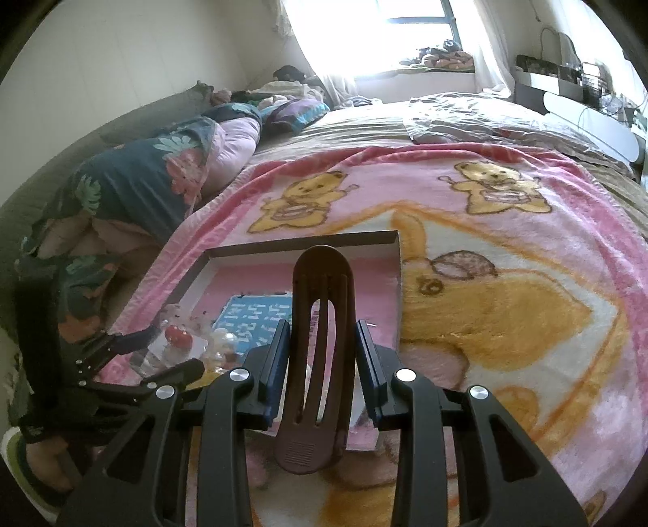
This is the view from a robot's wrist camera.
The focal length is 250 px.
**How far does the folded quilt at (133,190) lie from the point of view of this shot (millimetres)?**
404 millimetres.

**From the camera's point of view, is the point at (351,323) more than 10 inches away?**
No.

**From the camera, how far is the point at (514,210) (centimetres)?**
28.8 centimetres.

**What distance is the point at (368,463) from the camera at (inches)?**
5.5 inches.

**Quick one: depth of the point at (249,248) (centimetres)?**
35.5 centimetres.

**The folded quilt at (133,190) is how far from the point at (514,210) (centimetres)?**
71.1 centimetres.

